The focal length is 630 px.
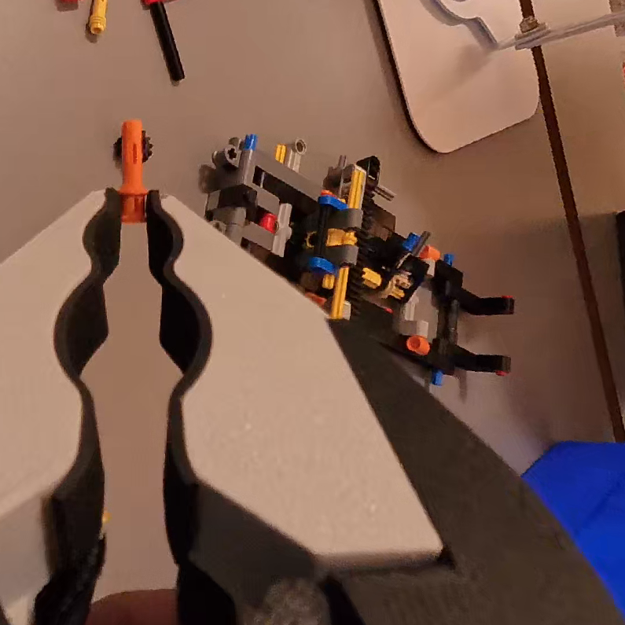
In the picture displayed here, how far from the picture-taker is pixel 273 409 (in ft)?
0.271

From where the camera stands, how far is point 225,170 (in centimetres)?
25.0

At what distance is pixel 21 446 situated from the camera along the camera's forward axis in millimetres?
69

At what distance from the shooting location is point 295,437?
8.0 cm

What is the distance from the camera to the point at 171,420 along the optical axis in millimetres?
78

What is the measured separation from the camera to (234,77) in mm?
268

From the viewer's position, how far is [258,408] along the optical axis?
82mm

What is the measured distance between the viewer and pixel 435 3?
1.281 feet

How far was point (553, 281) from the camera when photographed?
0.488 meters
